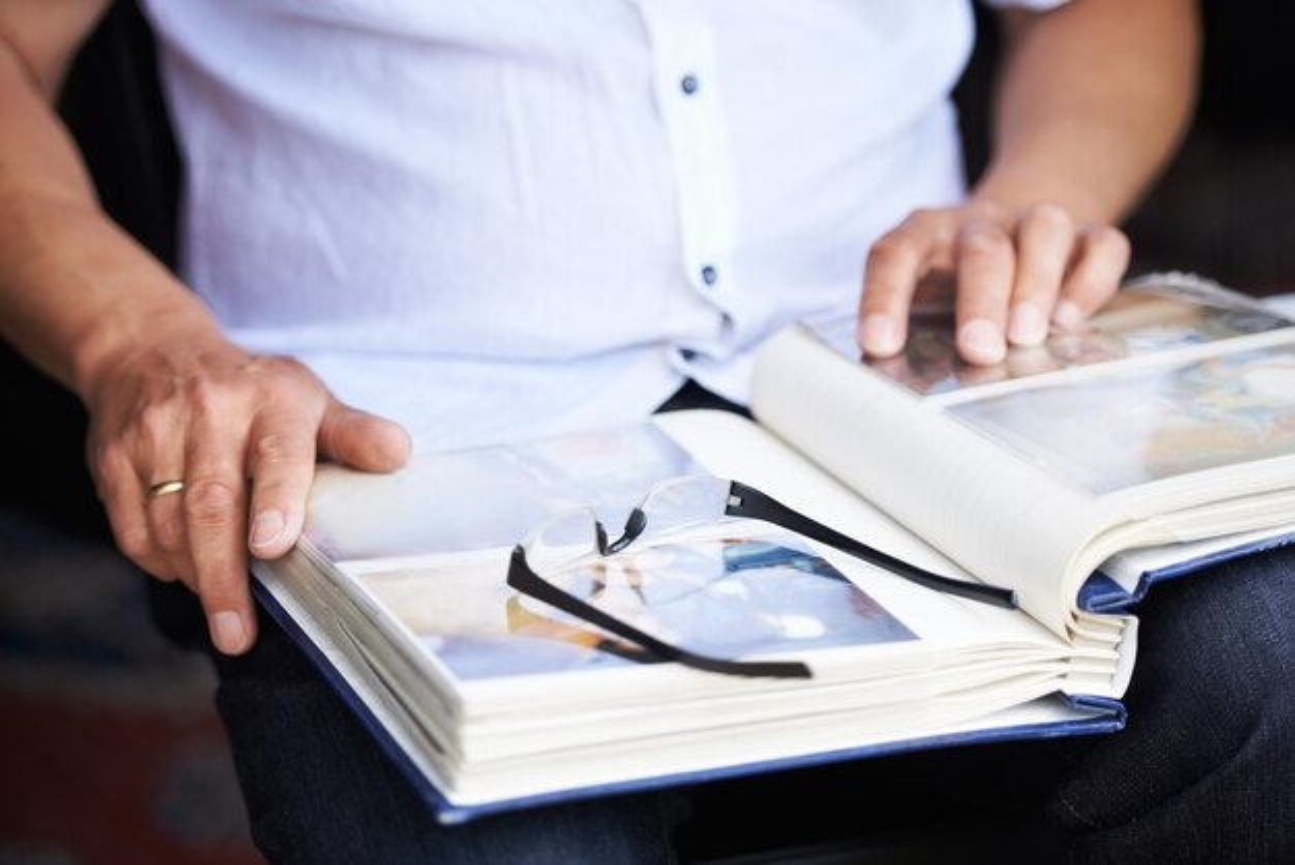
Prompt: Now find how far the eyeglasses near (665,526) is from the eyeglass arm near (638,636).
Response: My estimate is 108 millimetres.

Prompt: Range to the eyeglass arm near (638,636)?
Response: Close to 917 millimetres.

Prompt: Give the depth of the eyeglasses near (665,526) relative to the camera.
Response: 1019 millimetres or so.

